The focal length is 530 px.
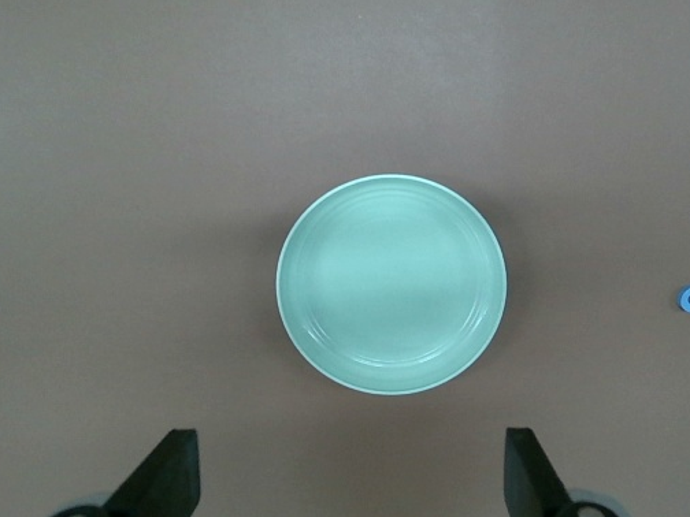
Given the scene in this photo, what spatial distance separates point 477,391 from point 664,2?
37.6 cm

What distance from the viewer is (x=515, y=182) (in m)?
0.451

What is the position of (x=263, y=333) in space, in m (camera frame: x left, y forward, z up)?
(0.074, 0.500, -0.068)

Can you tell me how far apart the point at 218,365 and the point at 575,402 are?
0.341 meters

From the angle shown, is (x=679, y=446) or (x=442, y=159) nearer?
(x=442, y=159)

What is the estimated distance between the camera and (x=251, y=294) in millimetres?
491

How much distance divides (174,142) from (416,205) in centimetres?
21.5

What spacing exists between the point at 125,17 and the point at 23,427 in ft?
1.300

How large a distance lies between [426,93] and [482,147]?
66 mm

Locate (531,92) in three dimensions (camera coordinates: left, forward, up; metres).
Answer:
(-0.158, 0.432, 0.140)

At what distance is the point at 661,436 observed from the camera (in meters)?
0.498

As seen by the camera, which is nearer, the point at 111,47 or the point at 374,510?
the point at 111,47

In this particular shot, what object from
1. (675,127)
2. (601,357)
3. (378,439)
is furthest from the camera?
(378,439)

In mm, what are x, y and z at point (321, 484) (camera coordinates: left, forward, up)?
(23, 535, -224)

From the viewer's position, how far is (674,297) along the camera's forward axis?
18.27 inches

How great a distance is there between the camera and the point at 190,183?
47.1 cm

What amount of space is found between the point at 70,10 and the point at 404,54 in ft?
0.906

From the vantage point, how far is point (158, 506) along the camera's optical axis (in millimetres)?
130

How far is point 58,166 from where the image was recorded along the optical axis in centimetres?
47.5

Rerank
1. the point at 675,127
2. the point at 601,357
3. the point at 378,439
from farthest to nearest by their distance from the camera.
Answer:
the point at 378,439 → the point at 601,357 → the point at 675,127

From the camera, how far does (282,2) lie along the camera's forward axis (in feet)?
1.409

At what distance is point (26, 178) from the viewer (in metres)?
0.480

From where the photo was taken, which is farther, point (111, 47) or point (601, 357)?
point (601, 357)
